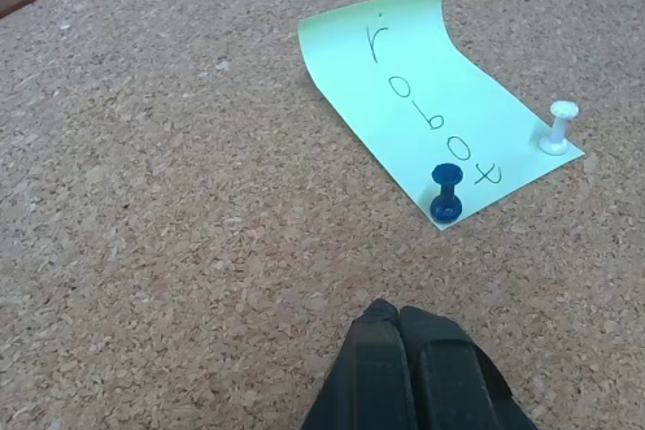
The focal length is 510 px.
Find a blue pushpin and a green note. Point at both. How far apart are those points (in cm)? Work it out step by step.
Blue pushpin: pixel (447, 192), depth ≈ 12.1 cm
Green note: pixel (415, 101), depth ≈ 15.0 cm
Difference in the image plane ≈ 3.2 cm
Depth difference = 15.0 - 12.1 = 2.9 cm
Total distance = √(difference in the image plane² + depth difference²) = √(3.2² + 2.9²) = 4.3 cm
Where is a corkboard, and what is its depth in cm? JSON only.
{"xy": [131, 291], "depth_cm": 11.2}
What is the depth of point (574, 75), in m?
0.159
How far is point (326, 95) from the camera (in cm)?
14.9
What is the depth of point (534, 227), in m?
0.125
